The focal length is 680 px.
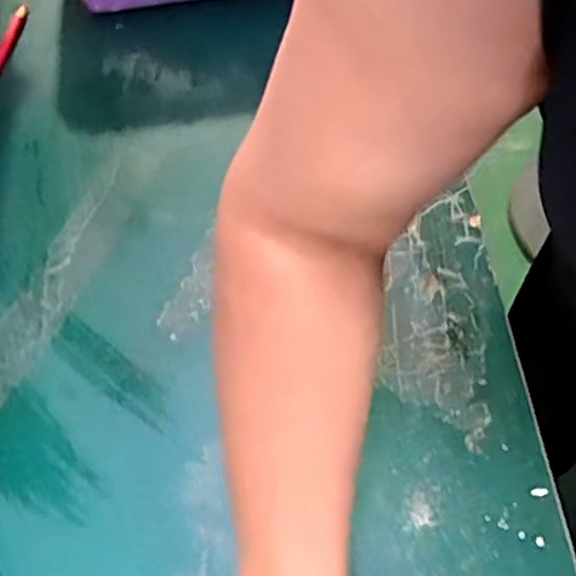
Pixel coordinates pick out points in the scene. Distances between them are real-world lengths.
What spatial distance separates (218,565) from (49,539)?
10.5cm

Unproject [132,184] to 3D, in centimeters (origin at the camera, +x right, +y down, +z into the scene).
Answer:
(-12.4, -8.3, 54.1)

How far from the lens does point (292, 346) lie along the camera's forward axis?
0.325m

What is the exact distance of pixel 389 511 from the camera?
16.39 inches

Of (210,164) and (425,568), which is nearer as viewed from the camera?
(425,568)

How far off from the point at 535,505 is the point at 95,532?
264 mm

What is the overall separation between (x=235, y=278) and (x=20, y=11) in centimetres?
45.2

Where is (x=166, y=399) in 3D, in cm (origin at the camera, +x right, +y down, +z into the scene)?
(-8.0, 7.3, 45.5)

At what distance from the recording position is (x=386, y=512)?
41.6cm

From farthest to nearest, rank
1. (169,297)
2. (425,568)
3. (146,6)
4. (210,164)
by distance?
(146,6), (210,164), (169,297), (425,568)

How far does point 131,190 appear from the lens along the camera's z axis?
0.538 metres

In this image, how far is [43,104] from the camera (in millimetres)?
579

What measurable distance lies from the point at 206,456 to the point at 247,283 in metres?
0.163

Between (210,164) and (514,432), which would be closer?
(514,432)

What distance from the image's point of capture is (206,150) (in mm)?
551

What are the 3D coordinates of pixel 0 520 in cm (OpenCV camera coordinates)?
(-17.5, 14.1, 42.3)

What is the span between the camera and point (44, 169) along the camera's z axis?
54.9 cm

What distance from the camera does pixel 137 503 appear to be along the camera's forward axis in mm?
425

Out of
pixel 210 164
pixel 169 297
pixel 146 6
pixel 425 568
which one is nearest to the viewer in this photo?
pixel 425 568

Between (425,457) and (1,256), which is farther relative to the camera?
(1,256)

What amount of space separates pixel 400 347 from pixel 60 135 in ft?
1.087

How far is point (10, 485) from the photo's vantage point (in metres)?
0.432

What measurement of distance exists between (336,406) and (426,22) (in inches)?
7.62
